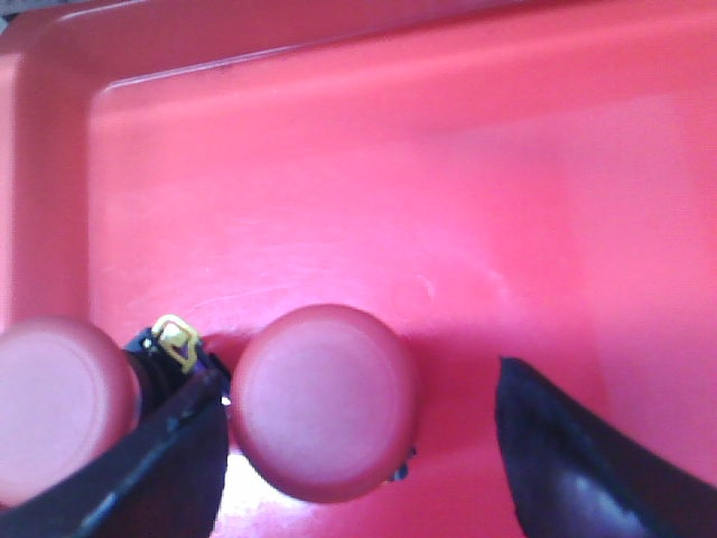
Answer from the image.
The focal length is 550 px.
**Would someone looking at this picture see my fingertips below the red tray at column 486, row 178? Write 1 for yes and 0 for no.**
1

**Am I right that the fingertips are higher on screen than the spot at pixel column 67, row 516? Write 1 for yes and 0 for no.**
1

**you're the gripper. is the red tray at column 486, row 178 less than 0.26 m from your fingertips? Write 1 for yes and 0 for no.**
1

